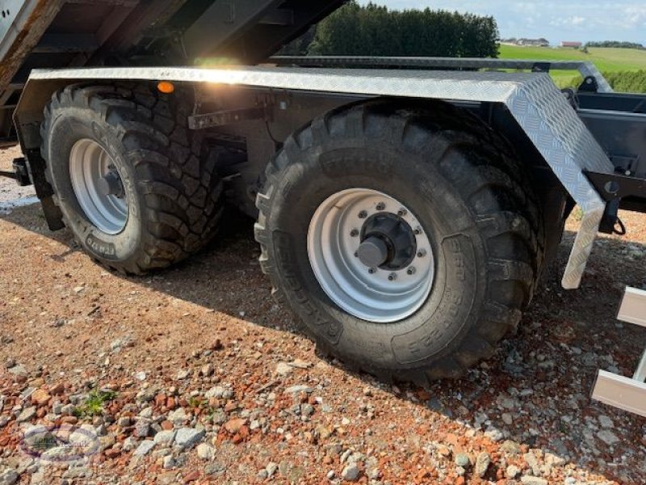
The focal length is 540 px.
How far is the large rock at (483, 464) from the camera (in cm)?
224.2
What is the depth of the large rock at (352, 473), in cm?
222.5
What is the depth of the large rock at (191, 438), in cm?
244.3
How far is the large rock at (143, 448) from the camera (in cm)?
239.8
